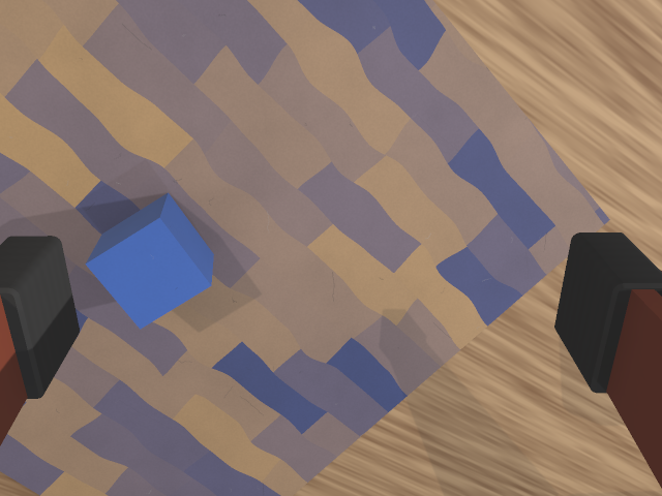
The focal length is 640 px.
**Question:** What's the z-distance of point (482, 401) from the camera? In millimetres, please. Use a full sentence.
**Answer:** The camera depth at point (482, 401) is 294 millimeters.

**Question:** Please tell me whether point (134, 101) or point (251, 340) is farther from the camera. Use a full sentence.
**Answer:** Seen from the camera, of point (134, 101) and point (251, 340) the further one is point (251, 340).

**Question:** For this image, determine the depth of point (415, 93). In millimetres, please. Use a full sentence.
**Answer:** Relative to the camera, point (415, 93) sits at a depth of 238 millimeters.

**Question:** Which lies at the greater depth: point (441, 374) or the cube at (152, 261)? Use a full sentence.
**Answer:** Between point (441, 374) and the cube at (152, 261), the object deeper in the scene is point (441, 374).

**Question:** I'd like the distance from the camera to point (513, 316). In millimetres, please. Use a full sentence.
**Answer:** The depth of point (513, 316) is 280 millimeters.

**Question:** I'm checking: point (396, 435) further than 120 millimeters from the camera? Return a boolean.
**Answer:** True

